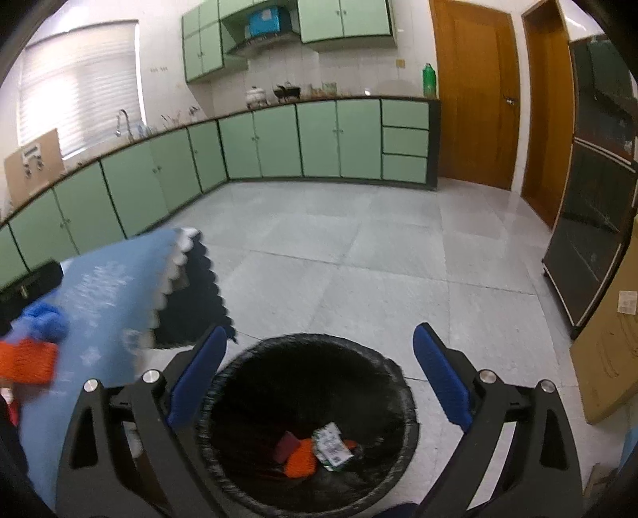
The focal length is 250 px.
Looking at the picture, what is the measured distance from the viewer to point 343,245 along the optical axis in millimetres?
1242

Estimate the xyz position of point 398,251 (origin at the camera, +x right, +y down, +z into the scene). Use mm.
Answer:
(380, -47, 1155)

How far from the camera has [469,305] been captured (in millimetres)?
819

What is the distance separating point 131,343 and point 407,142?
1996 mm

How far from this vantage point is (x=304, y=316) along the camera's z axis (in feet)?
2.85

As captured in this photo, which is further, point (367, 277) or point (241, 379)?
point (367, 277)

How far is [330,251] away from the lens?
120.6 centimetres

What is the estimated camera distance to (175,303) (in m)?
0.50

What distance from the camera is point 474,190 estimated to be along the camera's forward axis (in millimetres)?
1847

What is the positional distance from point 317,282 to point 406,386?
71.8cm

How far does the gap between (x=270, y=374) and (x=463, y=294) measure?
0.81 meters

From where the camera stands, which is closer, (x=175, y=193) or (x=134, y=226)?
(x=134, y=226)

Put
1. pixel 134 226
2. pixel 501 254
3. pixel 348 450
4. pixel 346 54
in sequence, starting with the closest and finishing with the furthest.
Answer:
1. pixel 348 450
2. pixel 501 254
3. pixel 134 226
4. pixel 346 54

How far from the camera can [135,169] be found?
1404mm

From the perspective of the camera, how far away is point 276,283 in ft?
3.39

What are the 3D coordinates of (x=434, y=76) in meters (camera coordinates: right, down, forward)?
(0.964, -1.570, 1.461)

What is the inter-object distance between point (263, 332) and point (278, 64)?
8.831 ft

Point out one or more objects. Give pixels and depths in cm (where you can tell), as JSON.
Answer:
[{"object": "black-lined trash bin", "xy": [406, 398], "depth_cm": 31.1}, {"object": "dark glass cabinet", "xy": [594, 238]}, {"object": "dark red sponge", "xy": [286, 442], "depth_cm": 45.6}, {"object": "cardboard box", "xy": [610, 351]}, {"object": "green-and-white packet", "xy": [330, 442], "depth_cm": 42.8}]
